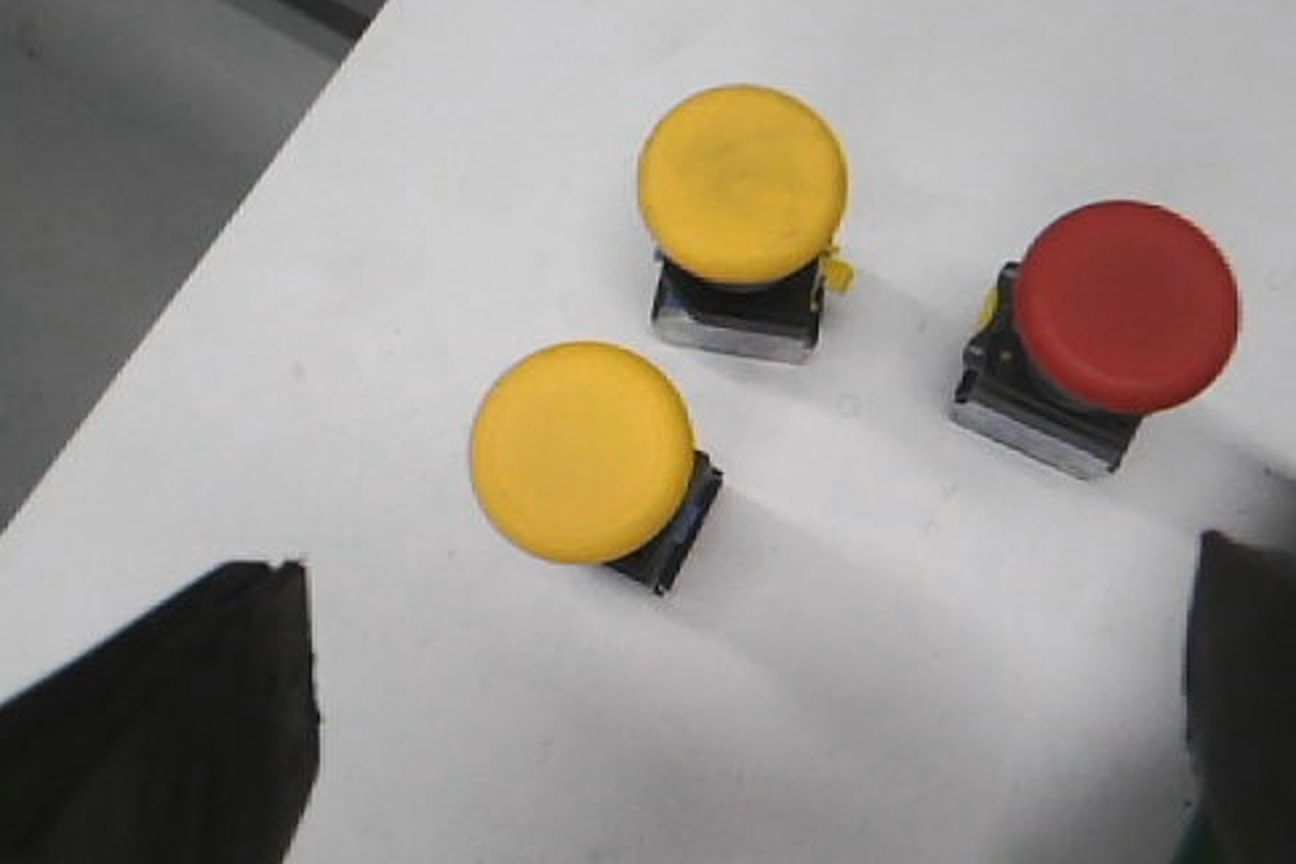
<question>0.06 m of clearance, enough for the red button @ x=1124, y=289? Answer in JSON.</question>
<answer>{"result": true}</answer>
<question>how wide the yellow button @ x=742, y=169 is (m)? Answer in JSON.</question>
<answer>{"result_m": 0.037}</answer>
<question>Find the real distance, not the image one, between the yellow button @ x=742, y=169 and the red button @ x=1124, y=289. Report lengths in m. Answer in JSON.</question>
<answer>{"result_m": 0.070}</answer>
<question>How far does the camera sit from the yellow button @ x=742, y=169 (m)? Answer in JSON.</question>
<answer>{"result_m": 0.233}</answer>
